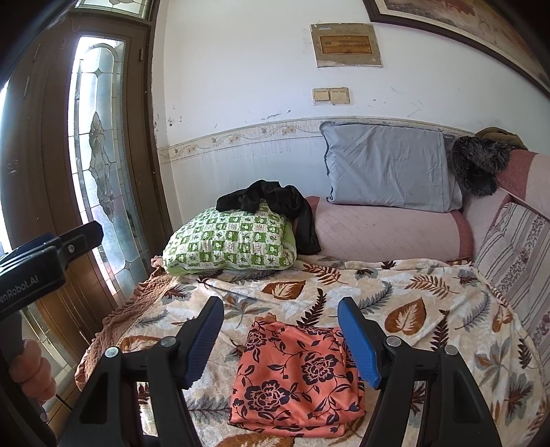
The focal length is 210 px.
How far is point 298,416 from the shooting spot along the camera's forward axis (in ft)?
0.851

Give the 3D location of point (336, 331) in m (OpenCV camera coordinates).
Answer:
(0.129, 0.198, 0.430)

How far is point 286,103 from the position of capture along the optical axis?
0.859 metres

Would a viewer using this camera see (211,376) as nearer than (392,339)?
No

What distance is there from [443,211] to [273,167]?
2.733 feet

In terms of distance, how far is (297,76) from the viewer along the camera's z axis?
2.570 ft

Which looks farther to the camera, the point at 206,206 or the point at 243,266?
the point at 206,206

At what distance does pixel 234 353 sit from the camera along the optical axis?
0.446m

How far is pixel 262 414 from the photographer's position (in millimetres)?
262

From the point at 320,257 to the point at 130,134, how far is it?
3.868 ft

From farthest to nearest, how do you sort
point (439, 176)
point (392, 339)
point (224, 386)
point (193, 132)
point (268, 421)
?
point (193, 132), point (439, 176), point (224, 386), point (268, 421), point (392, 339)

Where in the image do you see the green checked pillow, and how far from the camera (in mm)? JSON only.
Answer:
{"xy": [230, 240], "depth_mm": 706}

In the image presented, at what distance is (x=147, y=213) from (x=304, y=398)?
1.200 meters

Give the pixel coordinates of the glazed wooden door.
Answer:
[92,144]

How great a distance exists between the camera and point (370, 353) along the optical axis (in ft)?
0.237

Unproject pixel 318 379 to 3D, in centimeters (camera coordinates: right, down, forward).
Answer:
(7.3, 24.9, 32.3)

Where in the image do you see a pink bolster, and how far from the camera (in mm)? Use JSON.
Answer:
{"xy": [384, 234], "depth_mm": 720}

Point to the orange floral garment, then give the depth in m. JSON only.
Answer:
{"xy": [295, 374], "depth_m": 0.336}

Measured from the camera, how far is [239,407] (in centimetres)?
27.1

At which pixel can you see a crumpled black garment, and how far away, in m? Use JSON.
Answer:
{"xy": [275, 203], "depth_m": 0.817}

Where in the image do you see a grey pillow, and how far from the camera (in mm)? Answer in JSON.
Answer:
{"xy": [388, 169], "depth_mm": 745}

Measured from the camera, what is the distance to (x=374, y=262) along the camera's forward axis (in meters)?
0.728

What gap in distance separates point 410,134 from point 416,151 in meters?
0.080
